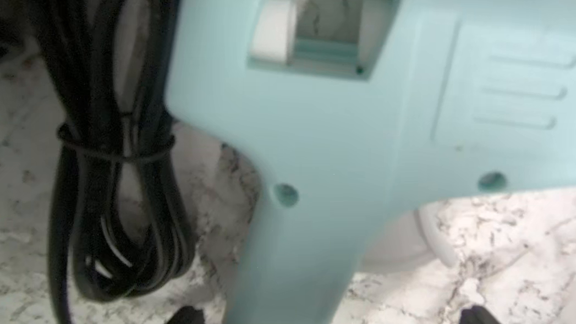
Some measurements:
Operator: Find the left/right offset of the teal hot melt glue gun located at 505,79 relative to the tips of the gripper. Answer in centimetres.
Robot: right: 2.8 centimetres
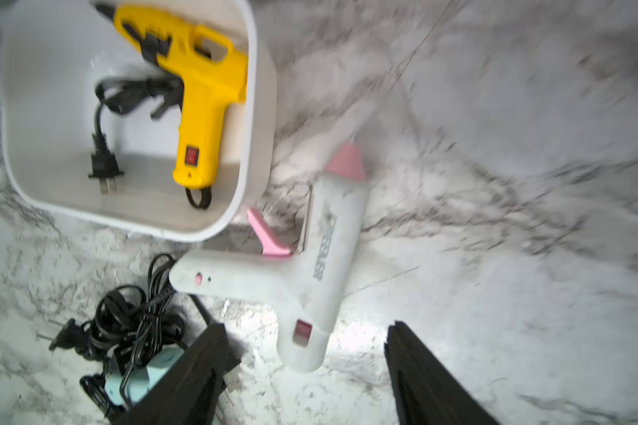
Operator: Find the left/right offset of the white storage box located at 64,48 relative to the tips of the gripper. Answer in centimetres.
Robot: left: 25.3 centimetres
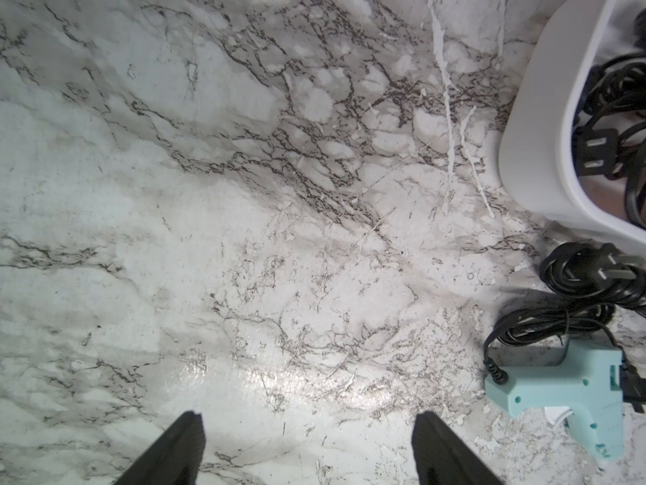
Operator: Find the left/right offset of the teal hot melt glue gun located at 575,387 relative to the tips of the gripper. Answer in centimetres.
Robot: right: 20.9 centimetres
